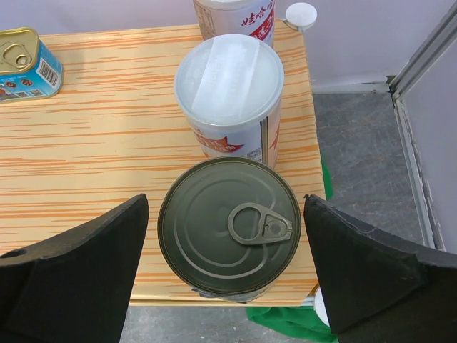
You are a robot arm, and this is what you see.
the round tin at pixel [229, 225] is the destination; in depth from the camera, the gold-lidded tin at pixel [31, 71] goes closer
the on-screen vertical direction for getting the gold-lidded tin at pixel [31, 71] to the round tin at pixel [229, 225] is down
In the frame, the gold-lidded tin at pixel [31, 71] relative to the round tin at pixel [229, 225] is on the left.
